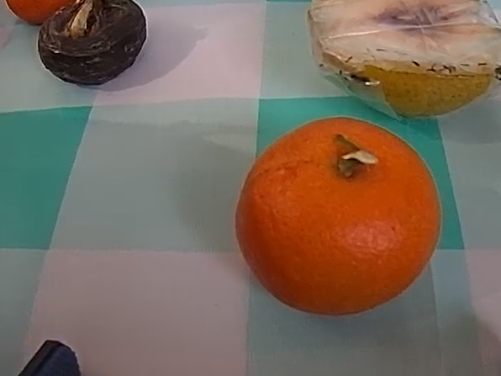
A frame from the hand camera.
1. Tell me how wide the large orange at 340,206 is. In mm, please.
Approx. 43 mm
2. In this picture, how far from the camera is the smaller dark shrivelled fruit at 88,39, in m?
Approx. 0.157 m
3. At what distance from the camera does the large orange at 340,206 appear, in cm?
Approx. 9.9 cm
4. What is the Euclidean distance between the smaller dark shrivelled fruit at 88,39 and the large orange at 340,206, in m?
Approx. 0.111 m
